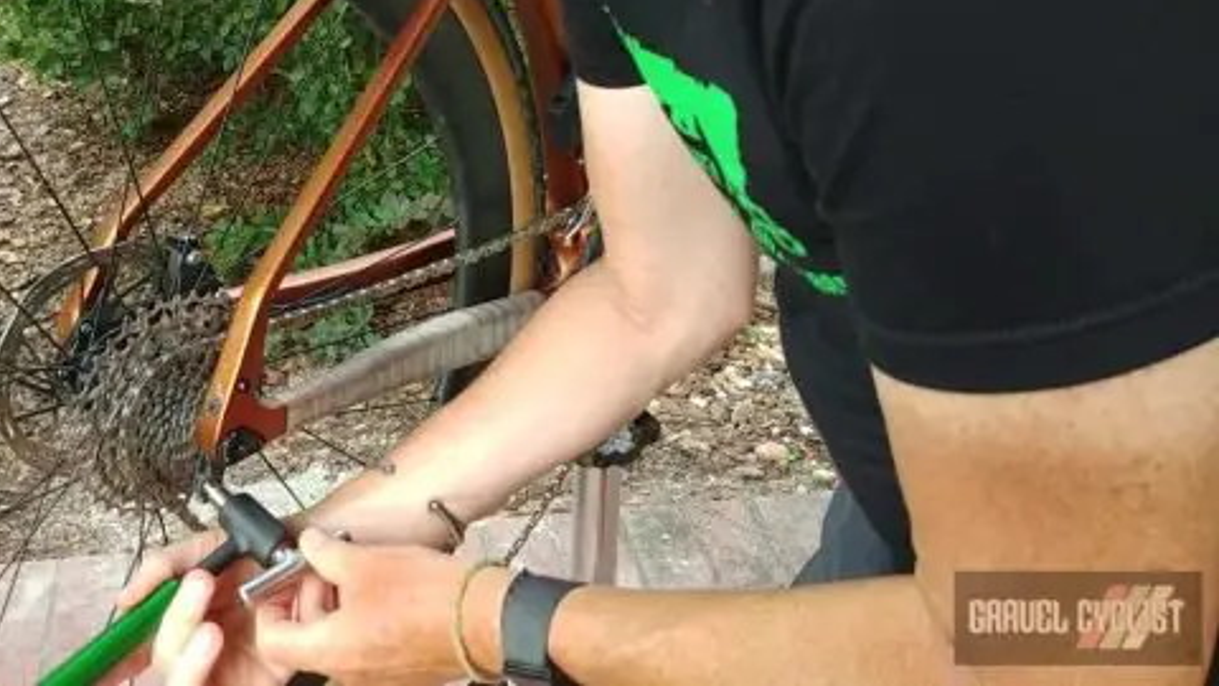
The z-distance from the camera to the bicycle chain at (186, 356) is 175cm.
